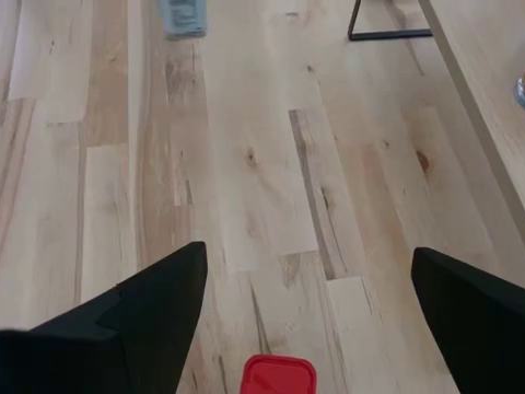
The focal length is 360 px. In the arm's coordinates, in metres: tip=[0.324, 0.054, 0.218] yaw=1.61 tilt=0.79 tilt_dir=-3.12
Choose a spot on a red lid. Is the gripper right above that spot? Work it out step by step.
Red lid: at (275, 373)
Going straight down, the gripper lands at: (285, 328)
Error right in the image ≈ -0.009 m
Error up in the image ≈ -0.035 m
Image right, in the arm's axes = (cos(yaw), sin(yaw)) = (cos(1.61), sin(1.61)) = (-0.039, 0.999)
Image up, in the arm's axes = (-sin(yaw), cos(yaw)) = (-0.999, -0.039)
Move = error right × image right + error up × image up = -0.009 × (-0.039, 0.999) + (-0.035) × (-0.999, -0.039) = (0.035, -0.008) m
Target = tip + move = (0.324, 0.054) + (0.035, -0.008) = (0.359, 0.046) m
Length of the move = √(0.035² + (-0.008)²) = 0.036 m
Lined up (within 0.02 m)? 0.036 ≥ 0.02, so no
